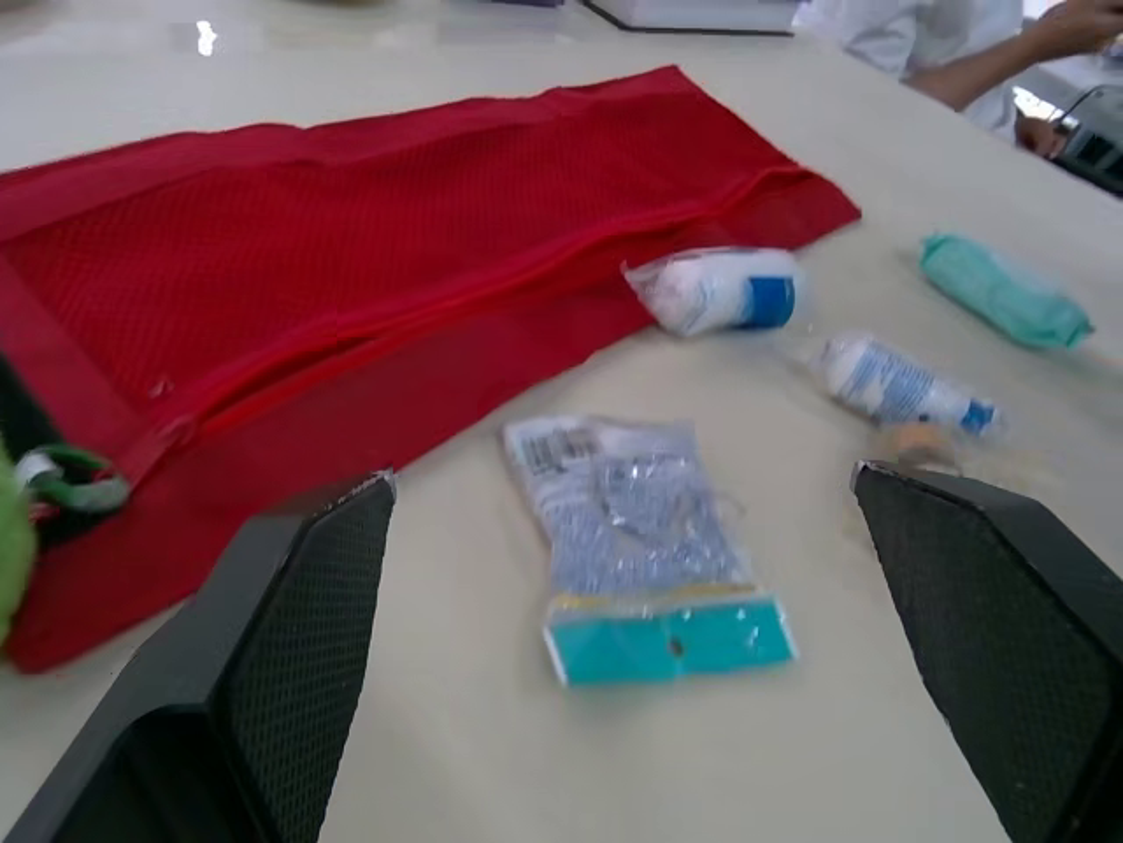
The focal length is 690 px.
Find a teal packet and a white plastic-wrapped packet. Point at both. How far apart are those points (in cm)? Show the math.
Teal packet: at (1008, 294), depth ≈ 36.0 cm
White plastic-wrapped packet: at (695, 290), depth ≈ 28.6 cm
Gap in the image plane ≈ 18.2 cm
Depth gap = 36.0 − 28.6 = 7.4 cm
Straight-line distance = √(gap in the image plane² + depth gap²) = √(18.2² + 7.4²) = 19.6 cm
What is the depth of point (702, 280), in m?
0.287
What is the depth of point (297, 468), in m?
0.195
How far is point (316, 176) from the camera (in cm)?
28.8
